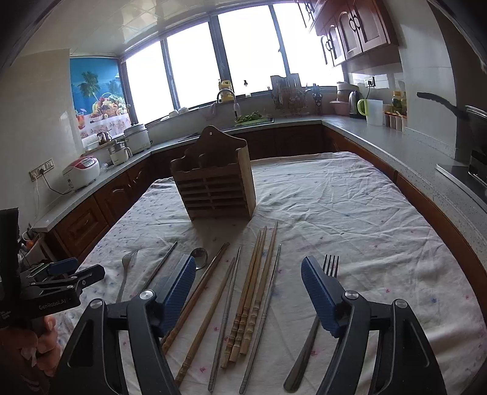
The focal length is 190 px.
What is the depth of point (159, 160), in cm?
147.5
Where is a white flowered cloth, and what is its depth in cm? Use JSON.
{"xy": [332, 203], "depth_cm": 35.7}
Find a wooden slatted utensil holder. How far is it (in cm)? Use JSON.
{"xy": [213, 180], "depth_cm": 33.9}
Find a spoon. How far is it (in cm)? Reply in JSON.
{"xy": [200, 254], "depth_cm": 29.6}
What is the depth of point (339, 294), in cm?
7.3
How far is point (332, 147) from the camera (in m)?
1.012
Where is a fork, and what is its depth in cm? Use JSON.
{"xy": [127, 258], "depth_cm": 30.4}
